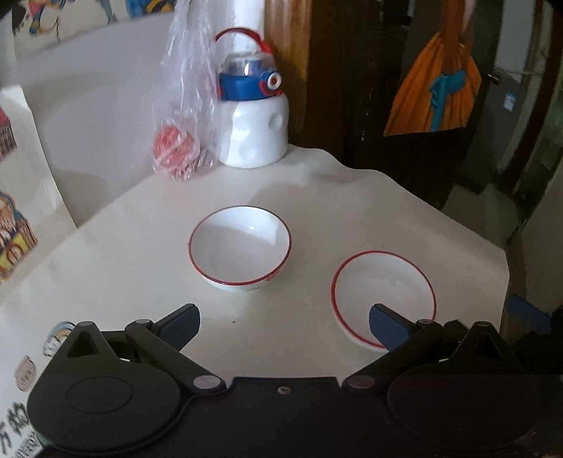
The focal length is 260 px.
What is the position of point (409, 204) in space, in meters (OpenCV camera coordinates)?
(0.167, -0.051, 0.320)

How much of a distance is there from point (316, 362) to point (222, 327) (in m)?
0.082

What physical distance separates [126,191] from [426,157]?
96.5 centimetres

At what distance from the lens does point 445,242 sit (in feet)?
0.916

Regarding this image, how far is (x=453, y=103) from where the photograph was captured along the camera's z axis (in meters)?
0.706

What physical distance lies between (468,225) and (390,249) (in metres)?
1.370

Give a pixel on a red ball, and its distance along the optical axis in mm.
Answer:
(177,148), 301 mm

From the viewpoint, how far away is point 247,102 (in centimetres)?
28.9

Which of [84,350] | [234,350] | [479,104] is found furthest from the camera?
[479,104]

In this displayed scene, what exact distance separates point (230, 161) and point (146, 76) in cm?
17.8

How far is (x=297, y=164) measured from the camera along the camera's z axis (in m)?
0.368

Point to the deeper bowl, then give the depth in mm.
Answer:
(241, 244), 258 mm

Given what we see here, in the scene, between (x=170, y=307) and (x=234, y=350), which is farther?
(x=170, y=307)

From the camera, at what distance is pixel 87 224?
28.4cm

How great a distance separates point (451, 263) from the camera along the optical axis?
25.8 cm

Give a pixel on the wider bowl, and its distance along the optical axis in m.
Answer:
[383,292], 0.232 m

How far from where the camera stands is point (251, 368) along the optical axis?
0.611 ft

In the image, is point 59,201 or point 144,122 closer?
point 59,201

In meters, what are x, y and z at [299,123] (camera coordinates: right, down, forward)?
(0.026, -0.198, 0.408)

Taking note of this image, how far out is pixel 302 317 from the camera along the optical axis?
217 millimetres
